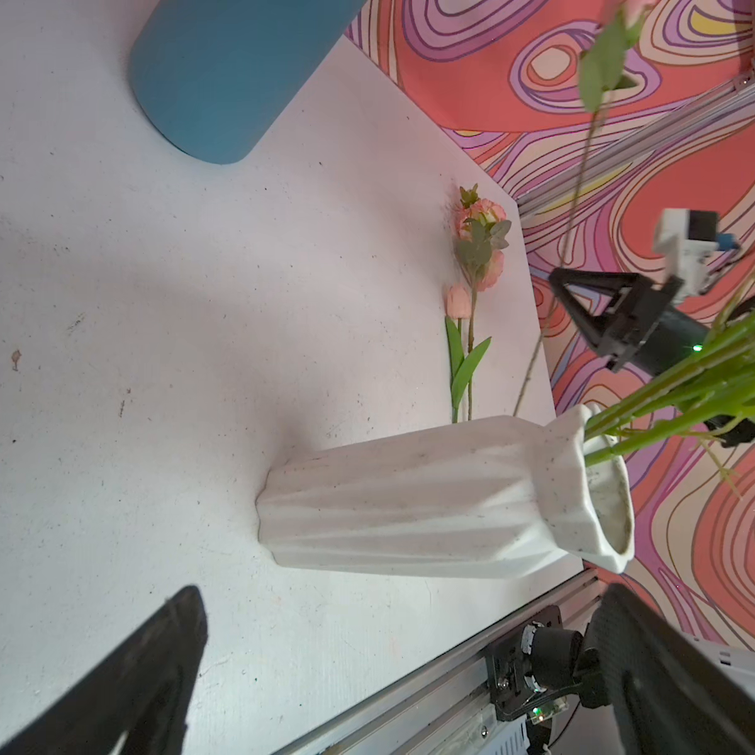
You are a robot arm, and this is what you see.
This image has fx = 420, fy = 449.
Should a person facing the camera turn right to look at the blue vase at <224, 58>? -> yes
Scanning the picture right to left like Arabic text, which would you reach first, the blue vase at <224, 58> or the white vase at <471, 499>? -> the white vase
